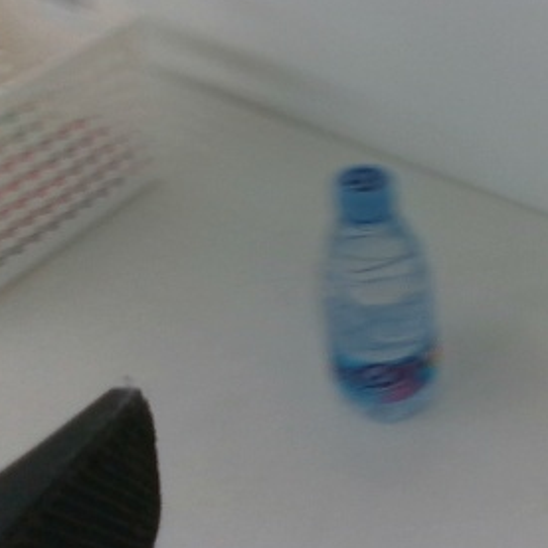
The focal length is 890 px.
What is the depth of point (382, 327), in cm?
47.8
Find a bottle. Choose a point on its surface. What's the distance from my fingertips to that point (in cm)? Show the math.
Where the fingertips would meet: pixel (423, 463), depth ≈ 11.9 cm
Bottle: pixel (378, 299), depth ≈ 46.7 cm
Ahead = object depth − fingertip depth = 46.7 − 11.9 = 34.8 cm
Right of the fingertips ≈ -0.2 cm
Down from the fingertips ≈ 0.9 cm
Total distance = √(ahead² + right² + down²) = √(34.8² + (-0.2)² + 0.9²) = 34.8 cm
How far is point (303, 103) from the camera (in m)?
0.76
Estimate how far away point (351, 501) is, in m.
0.49
